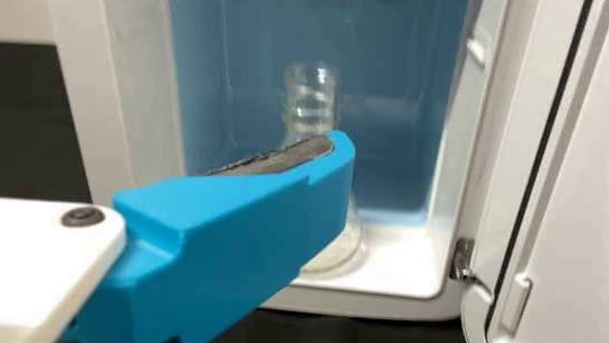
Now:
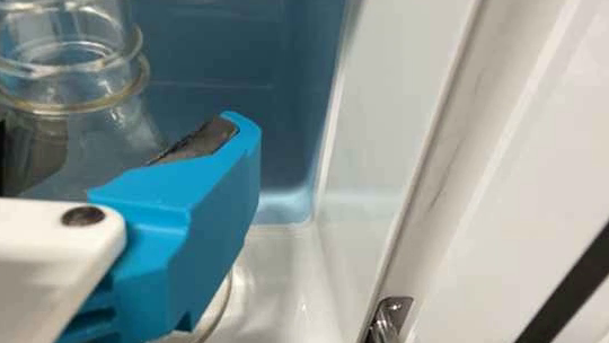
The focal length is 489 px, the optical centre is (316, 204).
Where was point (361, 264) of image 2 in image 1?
[448, 225]
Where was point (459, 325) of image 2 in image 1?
[491, 238]
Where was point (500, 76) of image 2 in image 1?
[498, 118]
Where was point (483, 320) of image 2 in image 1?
[500, 230]
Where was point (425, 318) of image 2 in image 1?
[478, 244]
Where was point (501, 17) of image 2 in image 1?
[495, 97]
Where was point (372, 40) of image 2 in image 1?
[457, 115]
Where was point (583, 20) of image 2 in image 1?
[519, 96]
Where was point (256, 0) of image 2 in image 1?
[401, 109]
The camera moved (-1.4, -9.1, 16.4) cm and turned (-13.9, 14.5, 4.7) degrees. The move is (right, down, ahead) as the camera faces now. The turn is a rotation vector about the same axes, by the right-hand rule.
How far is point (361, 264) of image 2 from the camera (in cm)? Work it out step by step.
In image 1: (448, 225)
Lens distortion: small
Without the rotation = (448, 225) rotated by (13.9, -14.5, -4.7) degrees = (318, 100)
Disparity in y = 100 - 264 = -164 px
Pixels from centre = 100 - 204 = -104 px
Depth = (focal length * move down - pixels from centre * move ahead) / disparity = (489 * (-9.1) - (-104) * 16.4) / (-164) = (-4449.9 - (-1705.6)) / (-164) = -2744.3 / (-164) = 16.7 cm
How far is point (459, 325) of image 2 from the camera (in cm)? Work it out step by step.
In image 1: (491, 238)
Lens distortion: small
Without the rotation = (491, 238) rotated by (13.9, -14.5, -4.7) degrees = (359, 110)
Disparity in y = 110 - 325 = -215 px
Pixels from centre = 110 - 204 = -94 px
Depth = (focal length * move down - pixels from centre * move ahead) / disparity = (489 * (-9.1) - (-94) * 16.4) / (-215) = (-4449.9 - (-1541.6)) / (-215) = -2908.3 / (-215) = 13.5 cm
